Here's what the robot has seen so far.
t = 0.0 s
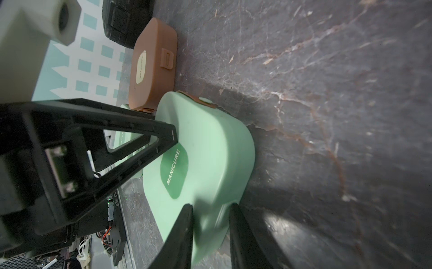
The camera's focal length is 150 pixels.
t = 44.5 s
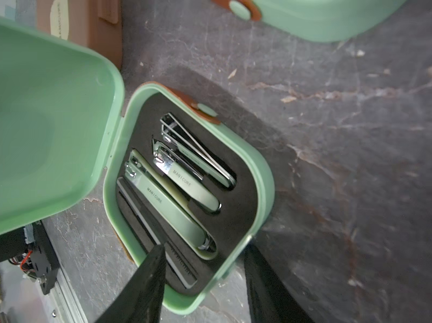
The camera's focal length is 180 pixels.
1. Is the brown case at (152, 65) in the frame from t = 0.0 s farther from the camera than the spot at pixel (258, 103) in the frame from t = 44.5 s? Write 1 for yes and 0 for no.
1
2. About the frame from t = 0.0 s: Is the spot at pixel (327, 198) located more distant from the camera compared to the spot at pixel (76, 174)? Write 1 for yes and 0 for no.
0
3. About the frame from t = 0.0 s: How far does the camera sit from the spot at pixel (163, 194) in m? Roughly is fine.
Approximately 0.13 m
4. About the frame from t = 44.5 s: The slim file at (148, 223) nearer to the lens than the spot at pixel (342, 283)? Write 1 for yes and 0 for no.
0
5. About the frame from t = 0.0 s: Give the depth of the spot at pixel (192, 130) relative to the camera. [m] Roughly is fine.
Approximately 0.12 m
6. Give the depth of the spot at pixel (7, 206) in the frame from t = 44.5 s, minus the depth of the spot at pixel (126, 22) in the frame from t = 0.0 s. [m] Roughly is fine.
-0.17 m
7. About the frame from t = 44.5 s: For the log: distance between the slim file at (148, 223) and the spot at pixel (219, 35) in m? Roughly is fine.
Approximately 0.12 m
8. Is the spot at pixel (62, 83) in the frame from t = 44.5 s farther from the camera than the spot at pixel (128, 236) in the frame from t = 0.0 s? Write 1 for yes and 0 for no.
0
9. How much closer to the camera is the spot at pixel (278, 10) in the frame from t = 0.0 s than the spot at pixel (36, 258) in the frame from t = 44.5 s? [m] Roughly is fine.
0.17 m
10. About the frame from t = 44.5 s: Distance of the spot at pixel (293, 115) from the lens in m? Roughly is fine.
Approximately 0.09 m
